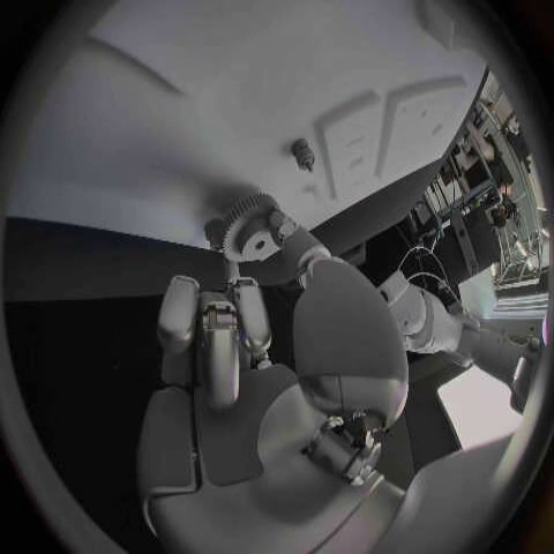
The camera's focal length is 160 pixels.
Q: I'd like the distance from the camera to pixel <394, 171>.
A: 6.2 inches.
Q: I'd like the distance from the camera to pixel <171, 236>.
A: 5.3 inches.
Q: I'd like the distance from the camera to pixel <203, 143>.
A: 3.0 inches.
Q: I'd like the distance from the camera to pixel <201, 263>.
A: 9.0 inches.
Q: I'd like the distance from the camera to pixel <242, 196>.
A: 5.2 inches.
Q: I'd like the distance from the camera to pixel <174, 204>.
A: 4.2 inches.
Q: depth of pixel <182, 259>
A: 7.6 inches.
